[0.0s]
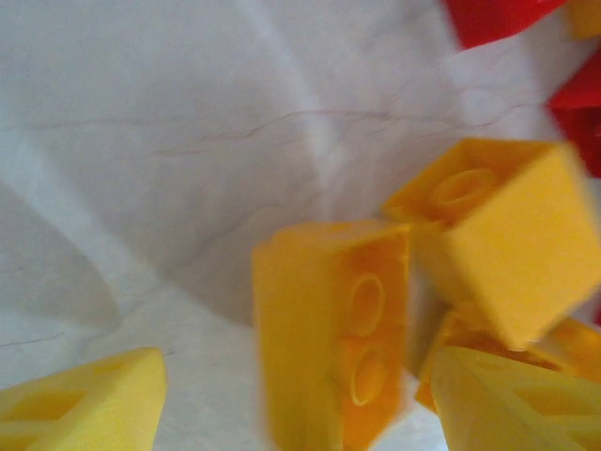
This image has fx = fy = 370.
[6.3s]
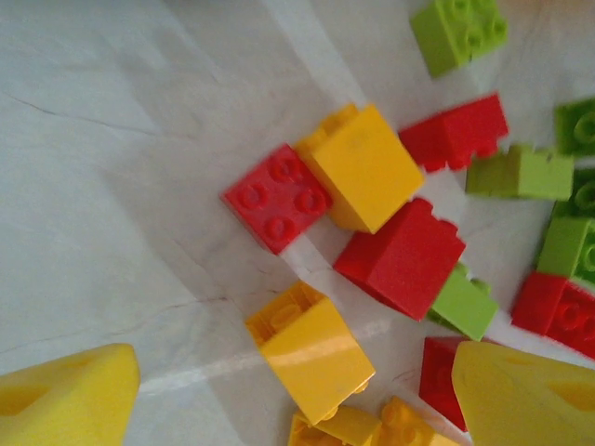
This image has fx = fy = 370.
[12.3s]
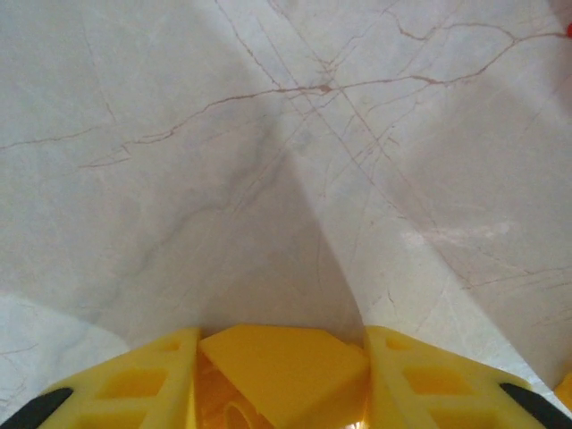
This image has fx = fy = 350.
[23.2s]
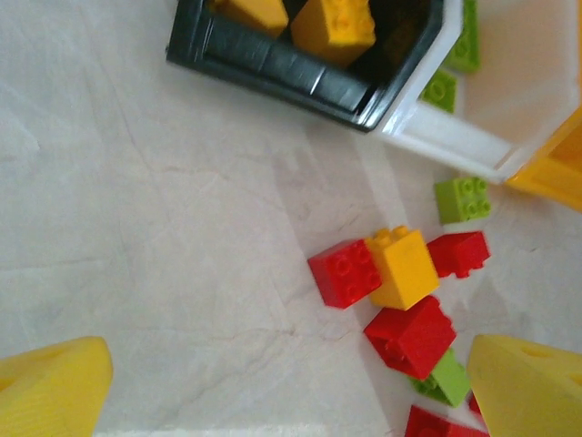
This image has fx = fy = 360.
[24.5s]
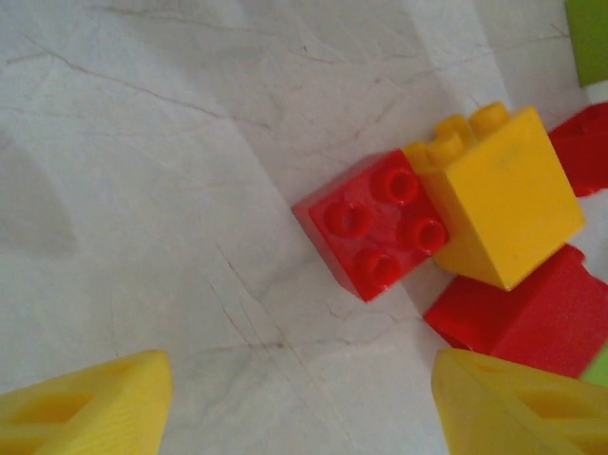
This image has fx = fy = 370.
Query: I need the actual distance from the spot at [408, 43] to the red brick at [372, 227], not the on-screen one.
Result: 64 mm
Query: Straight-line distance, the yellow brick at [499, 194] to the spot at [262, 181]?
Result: 65 mm
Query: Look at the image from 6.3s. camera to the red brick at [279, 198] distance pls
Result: 138 mm
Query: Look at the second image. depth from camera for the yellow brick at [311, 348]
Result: 133 mm
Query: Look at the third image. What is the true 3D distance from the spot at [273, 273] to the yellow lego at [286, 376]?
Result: 24 mm
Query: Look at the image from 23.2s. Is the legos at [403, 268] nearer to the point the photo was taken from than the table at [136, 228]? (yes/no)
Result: no
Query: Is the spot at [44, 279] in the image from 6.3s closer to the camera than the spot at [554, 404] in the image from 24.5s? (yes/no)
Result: no
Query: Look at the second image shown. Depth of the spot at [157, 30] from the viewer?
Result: 141 mm
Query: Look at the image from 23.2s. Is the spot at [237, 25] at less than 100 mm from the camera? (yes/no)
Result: no
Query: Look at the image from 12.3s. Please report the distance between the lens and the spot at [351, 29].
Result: 72 mm
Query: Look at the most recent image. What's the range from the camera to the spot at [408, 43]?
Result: 119 mm
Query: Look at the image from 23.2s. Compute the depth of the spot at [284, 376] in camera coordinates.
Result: 202 mm
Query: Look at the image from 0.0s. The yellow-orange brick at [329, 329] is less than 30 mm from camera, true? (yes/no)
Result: no
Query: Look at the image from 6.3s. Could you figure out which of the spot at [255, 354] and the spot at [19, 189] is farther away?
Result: the spot at [255, 354]
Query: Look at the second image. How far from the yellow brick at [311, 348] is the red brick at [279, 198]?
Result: 57 mm
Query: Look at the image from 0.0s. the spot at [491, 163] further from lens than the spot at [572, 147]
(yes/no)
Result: no
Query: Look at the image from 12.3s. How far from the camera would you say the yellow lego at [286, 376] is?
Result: 76 mm
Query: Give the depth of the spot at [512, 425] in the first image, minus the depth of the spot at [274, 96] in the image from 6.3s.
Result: -96 mm
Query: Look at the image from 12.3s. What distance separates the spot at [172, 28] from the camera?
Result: 72 mm
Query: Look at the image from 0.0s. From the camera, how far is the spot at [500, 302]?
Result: 81 mm
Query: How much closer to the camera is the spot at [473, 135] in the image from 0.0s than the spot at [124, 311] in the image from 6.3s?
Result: 39 mm
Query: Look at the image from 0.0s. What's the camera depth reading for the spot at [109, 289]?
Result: 93 mm
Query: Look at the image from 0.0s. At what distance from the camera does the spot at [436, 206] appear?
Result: 89 mm
